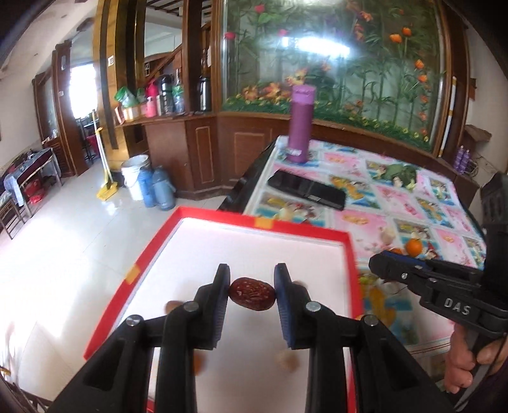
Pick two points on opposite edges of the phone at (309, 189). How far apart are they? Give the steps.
Real span ≈ 16.9 cm
Edges: (270, 177), (345, 201)
Span in the image = √((345 - 270)² + (201 - 177)²) = 79 px
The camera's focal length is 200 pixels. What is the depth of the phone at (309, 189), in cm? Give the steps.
Depth = focal length × real span / span in the image = 200 × 16.9 / 79 = 42.8 cm
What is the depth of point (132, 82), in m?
1.316
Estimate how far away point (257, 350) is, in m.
0.160
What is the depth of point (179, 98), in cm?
131.9
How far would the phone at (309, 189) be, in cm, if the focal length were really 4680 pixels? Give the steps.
Depth = focal length × real span / span in the image = 4680 × 16.9 / 79 = 1001.2 cm
